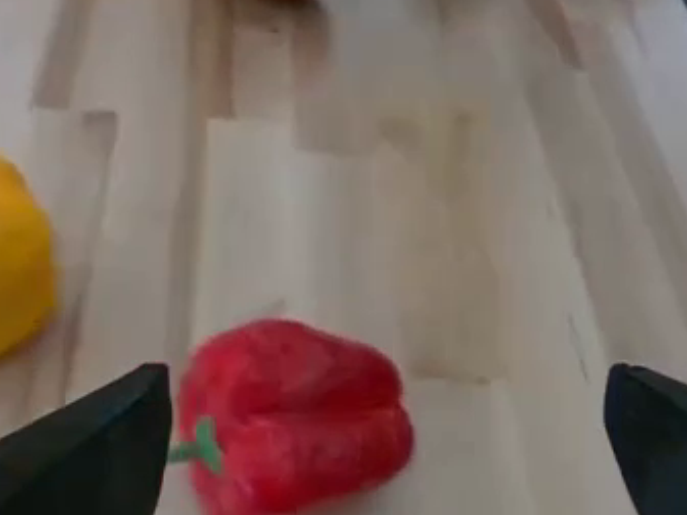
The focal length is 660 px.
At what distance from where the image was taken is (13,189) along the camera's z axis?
224 mm

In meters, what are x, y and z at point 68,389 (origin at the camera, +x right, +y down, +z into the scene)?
(-0.104, 0.050, 0.246)

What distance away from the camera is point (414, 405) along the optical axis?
0.263 metres

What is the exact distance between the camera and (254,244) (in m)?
0.296

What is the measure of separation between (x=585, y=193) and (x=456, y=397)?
14.3 centimetres

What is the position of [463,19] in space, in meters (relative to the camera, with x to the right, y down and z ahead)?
(0.074, -0.148, 0.418)

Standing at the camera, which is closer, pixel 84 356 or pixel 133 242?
pixel 84 356

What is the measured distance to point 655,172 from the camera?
14.24 inches

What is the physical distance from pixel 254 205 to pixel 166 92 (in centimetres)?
8.6

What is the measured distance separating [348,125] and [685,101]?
21.3 centimetres

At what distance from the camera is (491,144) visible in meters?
0.356

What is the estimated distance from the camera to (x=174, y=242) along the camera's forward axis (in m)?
0.291

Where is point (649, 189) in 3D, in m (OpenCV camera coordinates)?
(0.162, -0.036, 0.353)

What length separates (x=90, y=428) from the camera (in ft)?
0.258

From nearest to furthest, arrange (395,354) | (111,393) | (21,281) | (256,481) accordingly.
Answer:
(111,393) < (256,481) < (21,281) < (395,354)

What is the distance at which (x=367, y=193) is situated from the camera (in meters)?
0.323

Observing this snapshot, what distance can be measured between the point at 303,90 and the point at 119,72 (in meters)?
0.097

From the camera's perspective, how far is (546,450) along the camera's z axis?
260 millimetres

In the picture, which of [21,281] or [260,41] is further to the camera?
[260,41]

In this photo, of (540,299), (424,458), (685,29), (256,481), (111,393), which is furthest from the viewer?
(685,29)

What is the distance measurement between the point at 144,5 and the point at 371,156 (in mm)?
165

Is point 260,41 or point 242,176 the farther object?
point 260,41

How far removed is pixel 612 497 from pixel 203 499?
0.155 m
